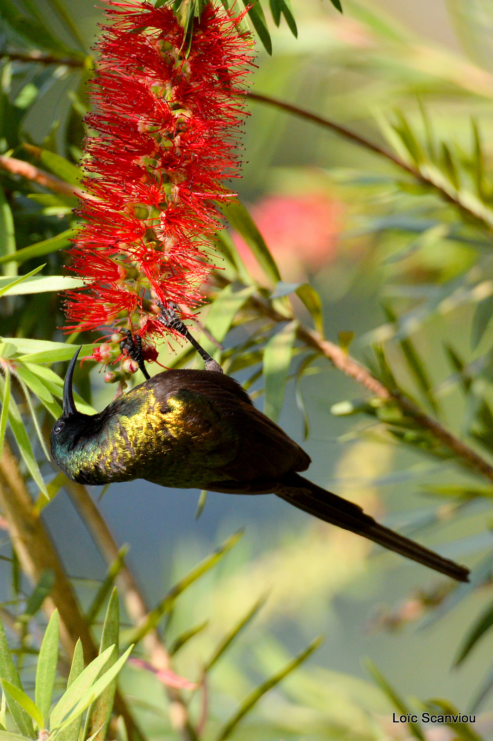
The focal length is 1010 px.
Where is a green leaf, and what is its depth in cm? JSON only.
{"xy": [182, 587], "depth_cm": 39.5}
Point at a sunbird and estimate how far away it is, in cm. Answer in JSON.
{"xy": [205, 447], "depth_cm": 36.6}
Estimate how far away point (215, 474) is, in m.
0.370
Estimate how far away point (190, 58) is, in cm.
31.8
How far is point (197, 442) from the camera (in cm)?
36.4
